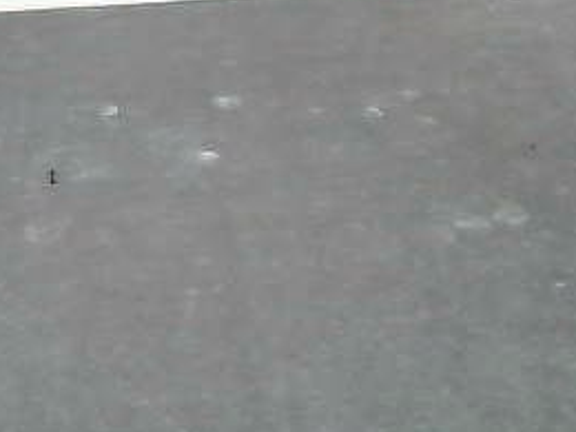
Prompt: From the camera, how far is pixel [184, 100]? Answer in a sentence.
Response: In camera coordinates, pixel [184, 100] has a depth of 577 mm.

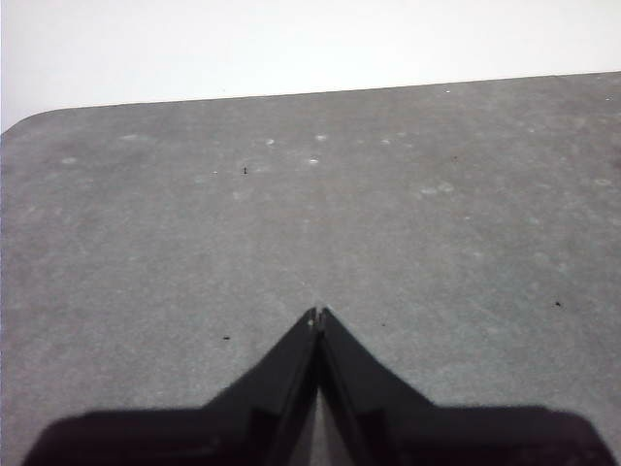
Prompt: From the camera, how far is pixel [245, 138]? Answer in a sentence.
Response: In camera coordinates, pixel [245, 138] has a depth of 573 mm.

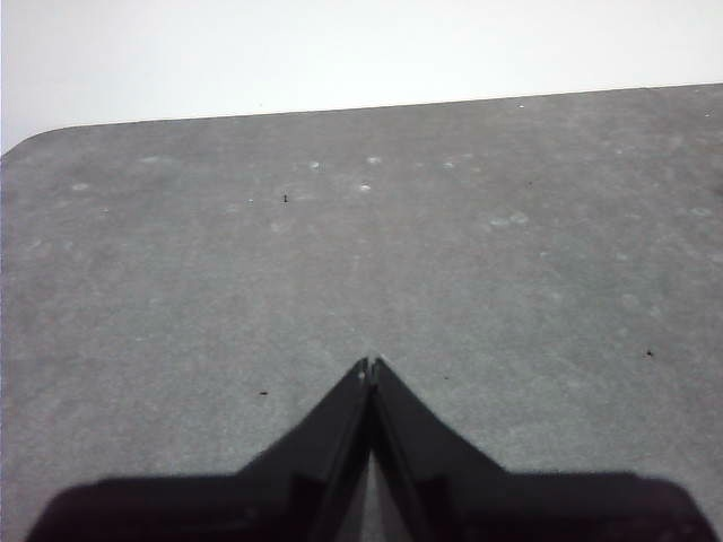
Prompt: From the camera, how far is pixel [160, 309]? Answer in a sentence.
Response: In camera coordinates, pixel [160, 309] has a depth of 351 mm.

